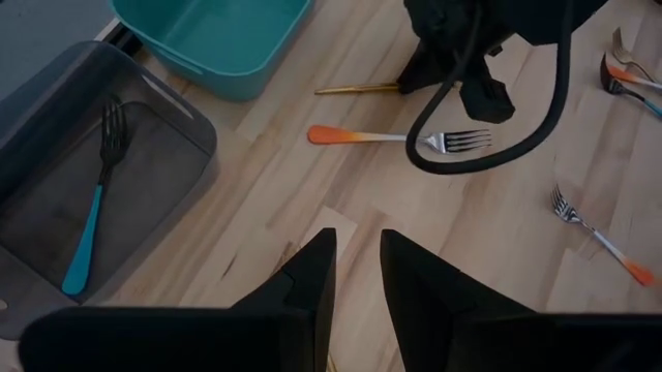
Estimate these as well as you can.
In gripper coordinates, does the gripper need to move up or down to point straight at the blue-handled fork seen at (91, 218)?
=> Move the gripper down.
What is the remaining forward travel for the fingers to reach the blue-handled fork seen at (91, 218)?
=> Still 0.176 meters.
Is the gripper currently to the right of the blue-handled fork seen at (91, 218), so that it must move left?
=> Yes
